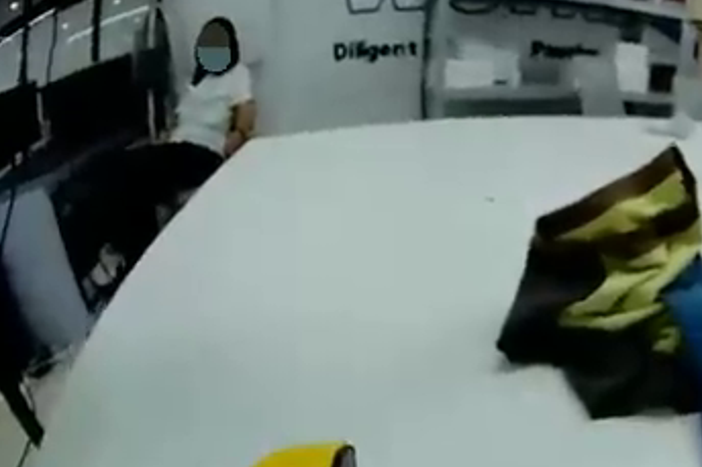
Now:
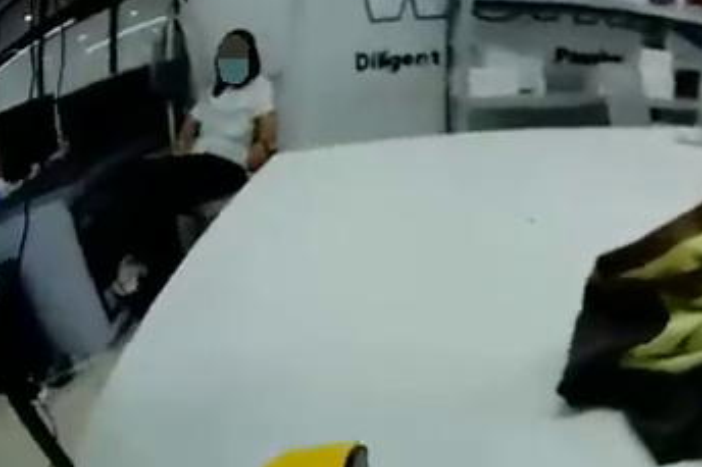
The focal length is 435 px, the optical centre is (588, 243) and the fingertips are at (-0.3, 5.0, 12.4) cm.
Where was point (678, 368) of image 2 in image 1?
[614, 325]
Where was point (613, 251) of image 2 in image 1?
[552, 213]
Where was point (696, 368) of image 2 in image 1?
[632, 326]
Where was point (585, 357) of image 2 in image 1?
[524, 314]
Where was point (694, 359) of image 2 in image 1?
[630, 318]
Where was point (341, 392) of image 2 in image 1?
[301, 360]
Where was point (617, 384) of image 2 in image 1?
[557, 342]
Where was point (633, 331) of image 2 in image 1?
[571, 289]
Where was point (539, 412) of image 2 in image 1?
[480, 368]
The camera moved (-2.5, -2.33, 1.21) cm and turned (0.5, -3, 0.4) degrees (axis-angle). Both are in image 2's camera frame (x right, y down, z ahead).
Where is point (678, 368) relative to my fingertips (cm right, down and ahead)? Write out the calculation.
Match in image 1: (614, 325)
Lens distortion: too large to triangulate
Depth by eye ~ 26.8 cm
Right of the camera ~ 5.8 cm
Down from the camera ~ 8.0 cm
From the fingertips = (right, down, depth) - fingertips = (5.8, 8.0, 26.8) - (-0.3, 5.0, 12.4) = (6.1, 3.0, 14.4) cm
Between the fingers? no
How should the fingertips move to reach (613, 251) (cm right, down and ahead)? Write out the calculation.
Match in image 1: (552, 213)
Lens distortion: small
Corrected for the turn = (552, 213) rotated by (-0.5, 3, -0.4) degrees = (575, 217)
Shift in x = 575 - 613 = -38 px
Pixels from centre = 575 - 588 = -13 px
Depth = (focal length * move right - pixels from centre * move ahead) / shift = (435 * (-2.5) - (-13) * 1.21) / (-38) = (-1087.5 - (-15.73)) / (-38) = -1071.77 / (-38) = 28.2 cm
Right of the camera = (x - centre x) * depth / focal length = (613 - 588) * 28.2 / 435 = 1.6 cm
Down from the camera = (y - centre y) * depth / focal length = (251 - 243) * 28.2 / 435 = 0.5 cm
From the fingertips = (right, down, depth) - fingertips = (1.6, 0.5, 28.2) - (-0.3, 5.0, 12.4) = (1.9, -4.5, 15.8) cm
Between the fingers? no
